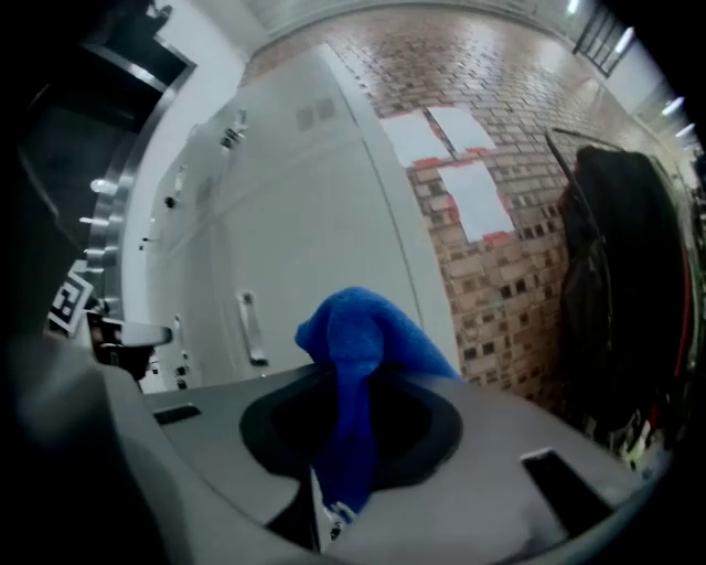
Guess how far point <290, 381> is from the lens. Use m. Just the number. 0.07
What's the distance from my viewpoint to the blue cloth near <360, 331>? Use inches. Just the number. 4
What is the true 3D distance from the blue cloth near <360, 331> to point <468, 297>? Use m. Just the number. 0.57
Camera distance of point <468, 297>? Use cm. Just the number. 51
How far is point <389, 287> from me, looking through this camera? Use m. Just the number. 0.17
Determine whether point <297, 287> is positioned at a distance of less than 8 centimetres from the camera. No.
